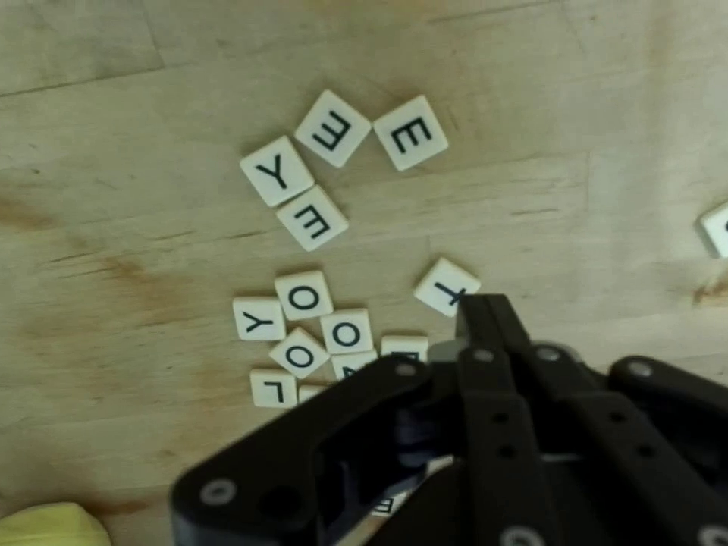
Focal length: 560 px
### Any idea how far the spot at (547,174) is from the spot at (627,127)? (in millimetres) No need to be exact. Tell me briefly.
Looks like 28 mm.

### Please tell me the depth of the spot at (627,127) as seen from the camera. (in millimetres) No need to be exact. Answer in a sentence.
That's 177 mm.

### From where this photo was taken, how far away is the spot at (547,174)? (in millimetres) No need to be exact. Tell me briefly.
186 mm or so.

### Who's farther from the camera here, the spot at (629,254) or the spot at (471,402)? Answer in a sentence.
The spot at (629,254) sits farther back.

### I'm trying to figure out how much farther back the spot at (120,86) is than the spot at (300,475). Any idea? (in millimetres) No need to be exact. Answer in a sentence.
The spot at (120,86) sits 89 mm further back.

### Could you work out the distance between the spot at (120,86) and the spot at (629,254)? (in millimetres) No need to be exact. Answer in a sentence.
My estimate is 183 mm.

